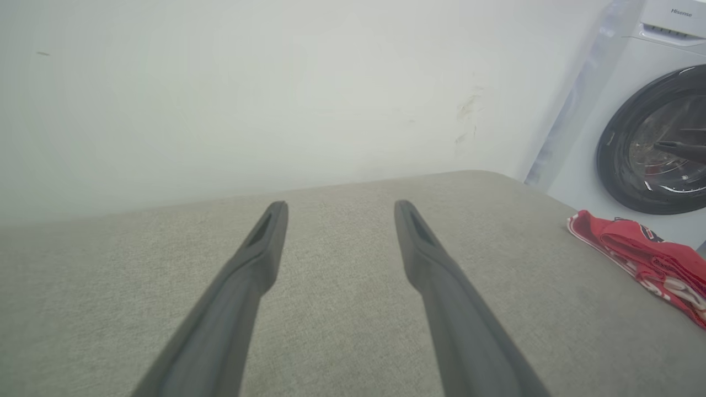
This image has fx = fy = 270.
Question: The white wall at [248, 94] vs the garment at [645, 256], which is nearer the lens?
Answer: the garment

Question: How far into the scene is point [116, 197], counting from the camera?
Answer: 42.5 centimetres

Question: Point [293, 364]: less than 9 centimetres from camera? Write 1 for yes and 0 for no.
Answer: 0

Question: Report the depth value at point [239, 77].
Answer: 44.2 centimetres

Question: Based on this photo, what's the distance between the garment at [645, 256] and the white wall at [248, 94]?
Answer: 63.1 centimetres

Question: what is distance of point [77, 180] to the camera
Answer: 39.0 centimetres

